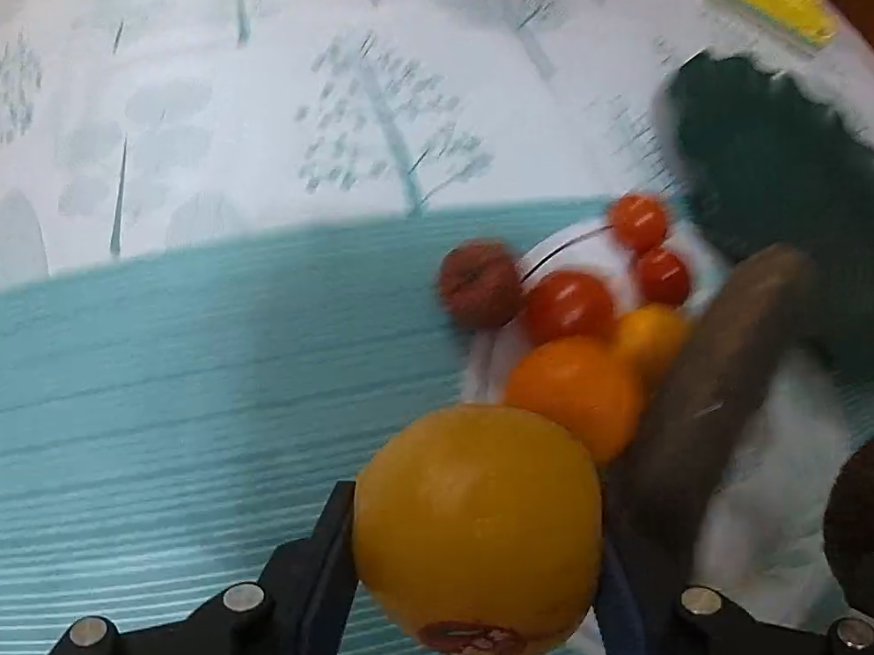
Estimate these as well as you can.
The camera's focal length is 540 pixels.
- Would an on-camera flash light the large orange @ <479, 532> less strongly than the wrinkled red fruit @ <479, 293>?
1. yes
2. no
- 2. no
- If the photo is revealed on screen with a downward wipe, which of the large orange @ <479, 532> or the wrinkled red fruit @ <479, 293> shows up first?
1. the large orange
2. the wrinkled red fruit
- 2. the wrinkled red fruit
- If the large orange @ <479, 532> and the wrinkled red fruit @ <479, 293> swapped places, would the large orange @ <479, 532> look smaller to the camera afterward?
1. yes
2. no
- 1. yes
